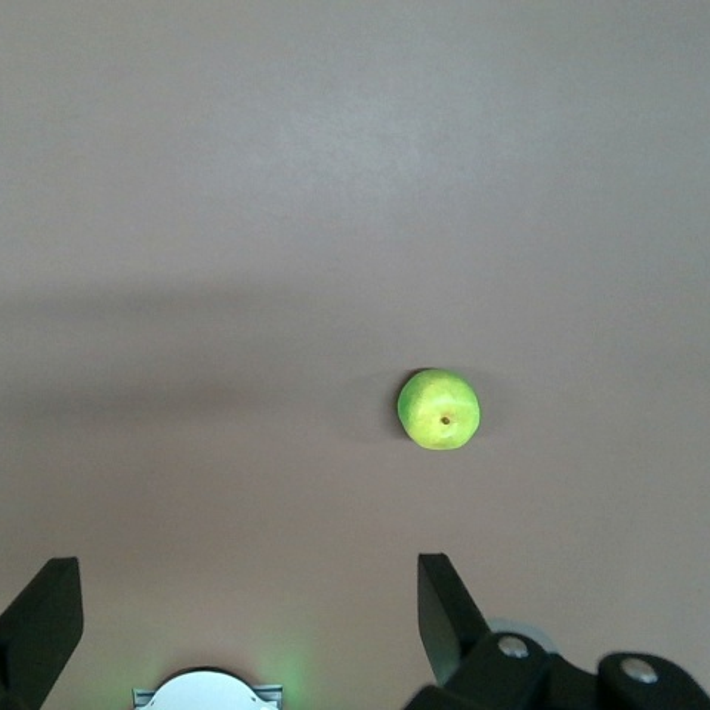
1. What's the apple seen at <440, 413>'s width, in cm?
About 8.0 centimeters.
